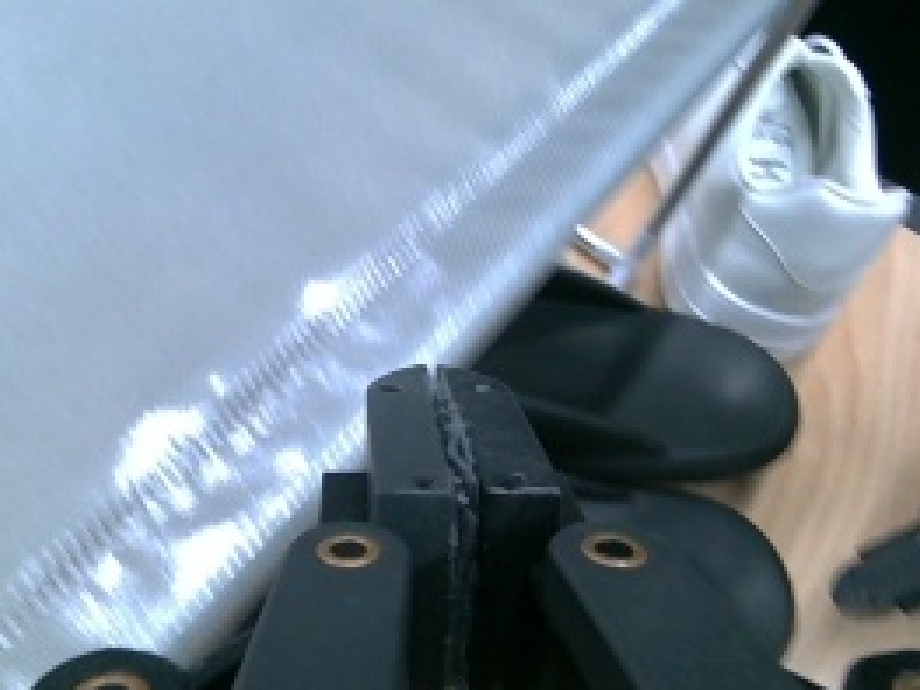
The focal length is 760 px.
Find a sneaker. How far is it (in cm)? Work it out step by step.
Position in the image: (785, 218)
Opposite edges: (716, 151), (873, 261)
Size in pixels = √((873 − 716)² + (261 − 151)²) = 192 px
Physical size ≈ 8.6 cm
Distance = focal length × physical size / size in pixels = 760 × 8.6 / 192 = 34.0 cm
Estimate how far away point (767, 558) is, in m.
0.316
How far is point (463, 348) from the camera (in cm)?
14.2
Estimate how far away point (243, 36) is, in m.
0.182
